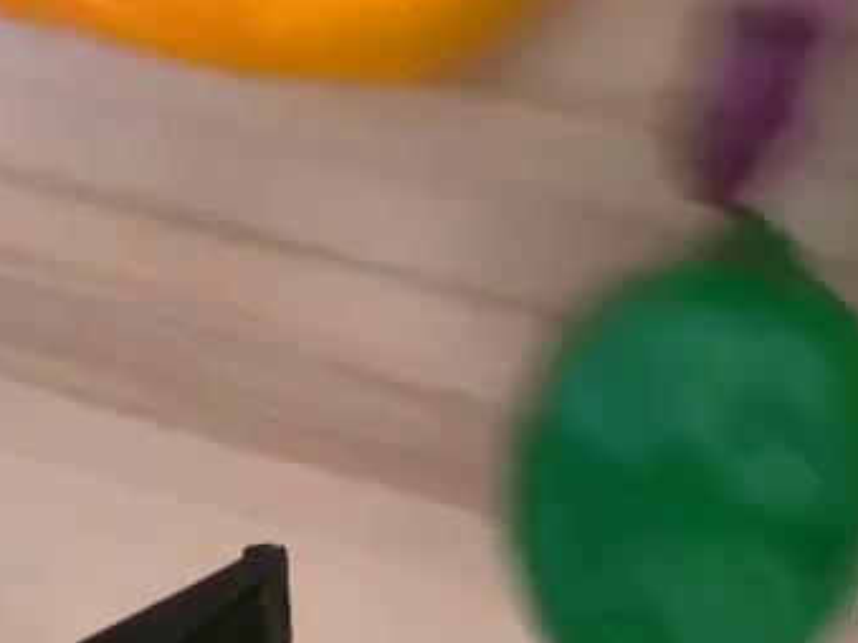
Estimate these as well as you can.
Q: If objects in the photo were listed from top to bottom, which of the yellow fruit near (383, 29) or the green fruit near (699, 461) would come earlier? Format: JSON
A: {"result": "the yellow fruit"}
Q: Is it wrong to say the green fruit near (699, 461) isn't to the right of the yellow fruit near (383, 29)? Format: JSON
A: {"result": "yes"}
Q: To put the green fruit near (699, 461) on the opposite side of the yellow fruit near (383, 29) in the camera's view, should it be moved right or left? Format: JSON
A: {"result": "left"}
